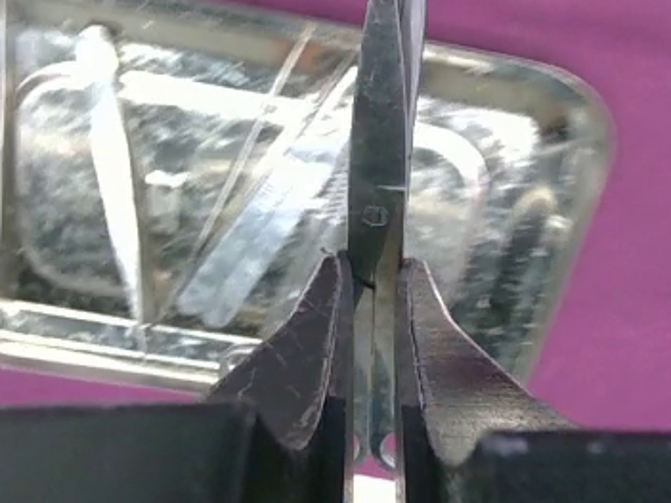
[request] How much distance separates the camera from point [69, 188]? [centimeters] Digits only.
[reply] 28.2
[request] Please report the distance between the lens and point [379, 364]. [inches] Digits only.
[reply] 5.1
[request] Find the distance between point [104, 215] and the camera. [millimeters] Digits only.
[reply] 287
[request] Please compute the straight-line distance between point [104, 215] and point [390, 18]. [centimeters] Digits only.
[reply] 18.9
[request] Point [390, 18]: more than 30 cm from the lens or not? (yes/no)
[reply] no
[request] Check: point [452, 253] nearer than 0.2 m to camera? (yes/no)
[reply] no
